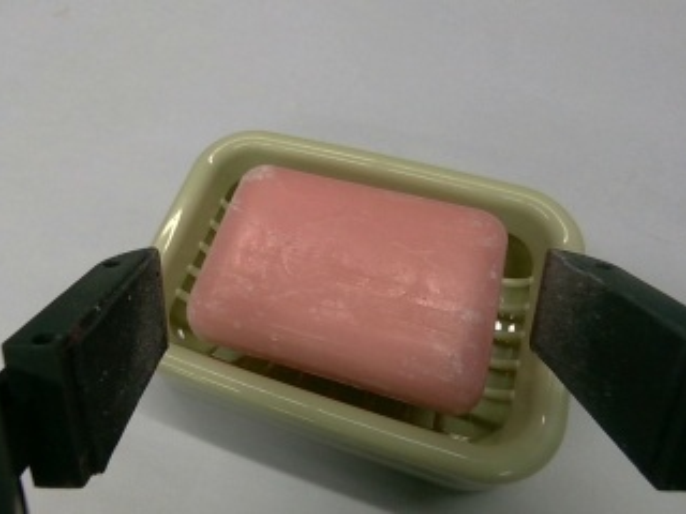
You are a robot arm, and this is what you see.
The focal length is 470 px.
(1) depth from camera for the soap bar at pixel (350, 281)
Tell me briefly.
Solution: Looks like 11.8 centimetres.
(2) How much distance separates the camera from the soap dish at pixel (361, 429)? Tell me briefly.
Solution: 11.4 centimetres, roughly.
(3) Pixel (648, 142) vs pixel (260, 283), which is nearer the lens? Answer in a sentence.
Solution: Pixel (260, 283) is nearer.
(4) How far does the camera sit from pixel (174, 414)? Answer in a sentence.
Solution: That's 14.6 centimetres.
